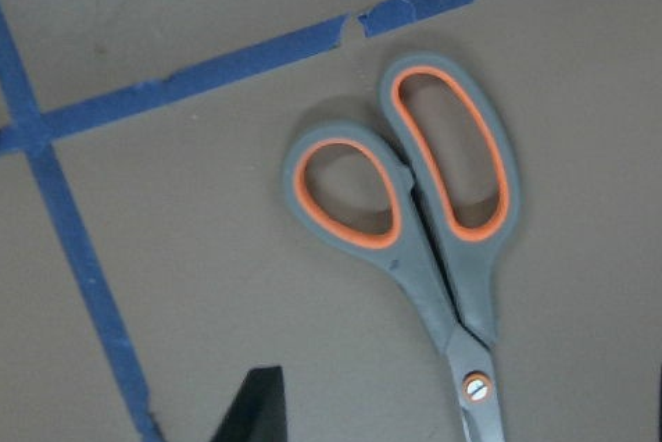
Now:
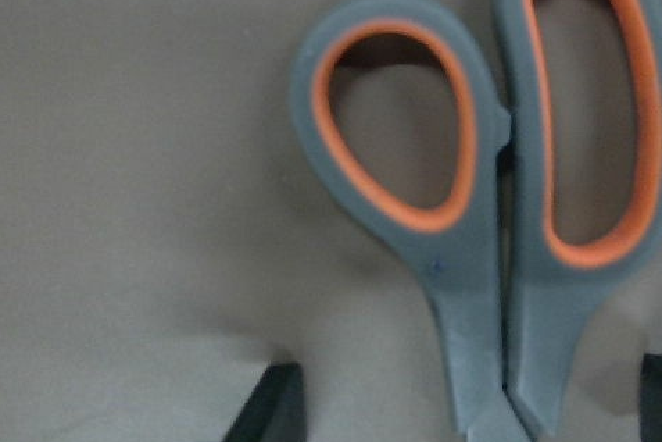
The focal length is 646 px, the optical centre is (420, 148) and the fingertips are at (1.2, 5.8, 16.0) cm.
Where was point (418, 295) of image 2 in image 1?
[389, 283]
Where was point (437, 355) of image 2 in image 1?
[413, 314]
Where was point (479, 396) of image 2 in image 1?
[445, 330]
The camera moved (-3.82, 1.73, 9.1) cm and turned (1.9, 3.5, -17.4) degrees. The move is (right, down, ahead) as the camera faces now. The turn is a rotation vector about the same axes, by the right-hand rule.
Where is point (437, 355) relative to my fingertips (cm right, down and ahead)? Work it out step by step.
In image 1: (413, 314)
Lens distortion: small
With the camera's turn undone = (413, 314) rotated by (-1.9, -3.5, 17.4) degrees = (320, 322)
Disparity in x = 320 − 437 = -117 px
Pixels from centre = 320 − 420 = -100 px
Depth = (focal length × move right − pixels from centre × move ahead) / disparity = (646 × (-3.82) − (-100) × 9.1) / (-117) = (-2467.72 − (-910)) / (-117) = -1557.72 / (-117) = 13.3 cm
Right of the camera = (x − centre x) × depth / focal length = (437 − 420) × 13.3 / 646 = 0.4 cm
Down from the camera = (y − centre y) × depth / focal length = (355 − 148) × 13.3 / 646 = 4.3 cm
From the fingertips = (right, down, depth) − fingertips = (0.4, 4.3, 13.3) − (1.2, 5.8, 16.0) = (-0.8, -1.5, -2.7) cm
Between the fingers? no
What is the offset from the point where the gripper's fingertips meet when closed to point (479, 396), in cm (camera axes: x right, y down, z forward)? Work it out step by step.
In image 1: (445, 330)
Lens distortion: small
With the camera's turn undone = (445, 330) rotated by (-1.9, -3.5, 17.4) degrees = (347, 347)
Disparity in x = 347 − 479 = -132 px
Pixels from centre = 347 − 420 = -73 px
Depth = (focal length × move right − pixels from centre × move ahead) / disparity = (646 × (-3.82) − (-73) × 9.1) / (-132) = (-2467.72 − (-664.3)) / (-132) = -1803.42 / (-132) = 13.7 cm
Right of the camera = (x − centre x) × depth / focal length = (479 − 420) × 13.7 / 646 = 1.3 cm
Down from the camera = (y − centre y) × depth / focal length = (396 − 148) × 13.7 / 646 = 5.3 cm
From the fingertips = (right, down, depth) − fingertips = (1.3, 5.3, 13.7) − (1.2, 5.8, 16.0) = (0.1, -0.5, -2.3) cm
Between the fingers? yes
